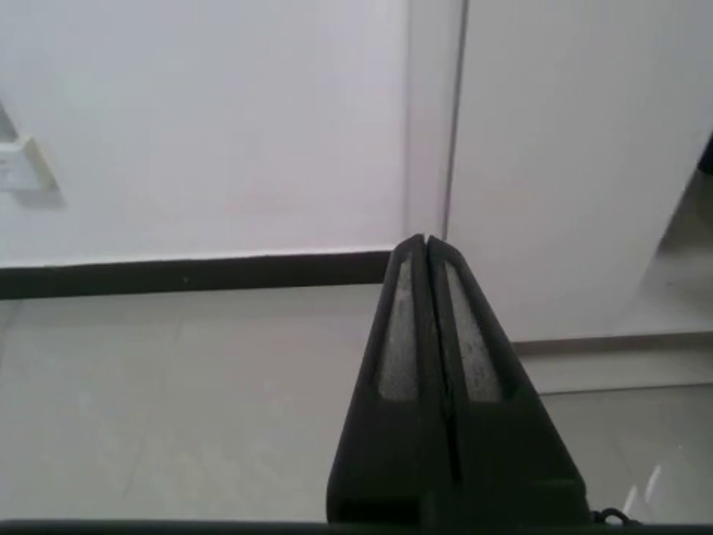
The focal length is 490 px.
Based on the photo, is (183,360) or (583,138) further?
(183,360)

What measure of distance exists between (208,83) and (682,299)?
0.627 meters

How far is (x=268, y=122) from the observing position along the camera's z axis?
61.0 centimetres

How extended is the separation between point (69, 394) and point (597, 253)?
670 mm

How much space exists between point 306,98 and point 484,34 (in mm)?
307

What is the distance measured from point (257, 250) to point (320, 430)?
277mm

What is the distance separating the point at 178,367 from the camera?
67.5cm

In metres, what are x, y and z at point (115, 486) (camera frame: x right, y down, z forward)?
(-0.278, 0.252, 0.567)

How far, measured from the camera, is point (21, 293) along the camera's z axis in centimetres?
75.2

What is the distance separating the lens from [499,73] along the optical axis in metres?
0.343

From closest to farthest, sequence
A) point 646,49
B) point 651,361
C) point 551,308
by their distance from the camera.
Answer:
point 646,49 → point 551,308 → point 651,361

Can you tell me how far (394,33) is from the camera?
545mm

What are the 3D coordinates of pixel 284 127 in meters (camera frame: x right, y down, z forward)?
(-0.089, -0.175, 0.612)

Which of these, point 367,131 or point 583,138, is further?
point 367,131

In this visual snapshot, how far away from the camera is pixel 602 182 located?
40.6cm

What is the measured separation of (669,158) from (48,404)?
0.761 metres

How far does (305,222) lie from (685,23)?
1.620ft

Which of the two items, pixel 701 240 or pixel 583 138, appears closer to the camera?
pixel 583 138

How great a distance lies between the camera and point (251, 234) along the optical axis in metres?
0.710

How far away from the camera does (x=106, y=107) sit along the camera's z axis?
0.595m

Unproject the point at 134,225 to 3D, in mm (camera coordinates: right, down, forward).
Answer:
(-310, -59, 696)

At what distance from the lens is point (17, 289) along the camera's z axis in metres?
0.747

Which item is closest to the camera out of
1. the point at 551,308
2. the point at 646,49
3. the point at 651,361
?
the point at 646,49
